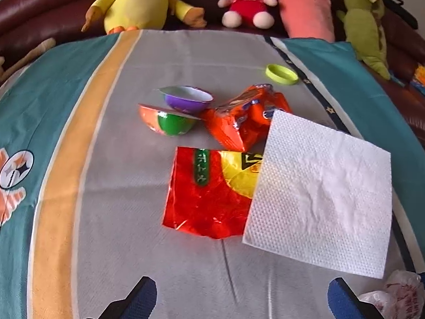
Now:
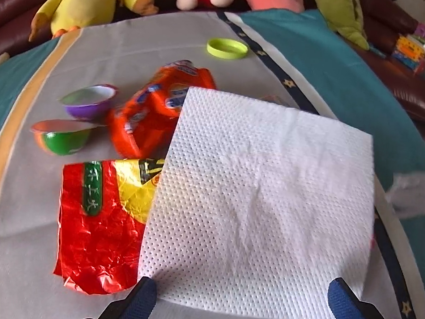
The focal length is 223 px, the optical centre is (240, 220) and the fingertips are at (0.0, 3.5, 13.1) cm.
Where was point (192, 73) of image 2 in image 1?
[274, 95]
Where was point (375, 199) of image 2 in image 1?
[392, 195]
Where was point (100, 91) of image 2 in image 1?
[191, 92]
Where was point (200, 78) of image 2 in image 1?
[279, 99]
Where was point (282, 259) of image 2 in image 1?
[336, 228]
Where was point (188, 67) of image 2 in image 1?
[271, 90]
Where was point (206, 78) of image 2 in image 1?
[283, 100]
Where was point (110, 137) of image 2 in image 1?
[208, 130]
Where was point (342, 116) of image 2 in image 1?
[369, 140]
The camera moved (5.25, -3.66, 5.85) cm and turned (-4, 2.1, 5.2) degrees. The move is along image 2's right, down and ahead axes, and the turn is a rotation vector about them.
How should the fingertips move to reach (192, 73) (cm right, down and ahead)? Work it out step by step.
Match in image 1: (274, 95)
Lens distortion: too large to triangulate
Depth ~ 14.2 cm
Right of the camera ~ -3.7 cm
Down from the camera ~ -11.3 cm
Offset = (right, down, depth) - fingertips = (-3.7, -11.3, 14.2) - (0.0, 3.5, 13.1) = (-3.7, -14.8, 1.1) cm
If I closed now, would that point be between the fingertips? no
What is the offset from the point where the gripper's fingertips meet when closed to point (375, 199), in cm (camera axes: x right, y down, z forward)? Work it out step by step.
Match in image 1: (392, 195)
Lens distortion: too large to triangulate
Depth ~ 17.9 cm
Right of the camera ~ 12.5 cm
Down from the camera ~ -1.9 cm
Offset = (right, down, depth) - fingertips = (12.5, -1.9, 17.9) - (0.0, 3.5, 13.1) = (12.5, -5.4, 4.8) cm
If I closed now, would that point be between the fingertips? no
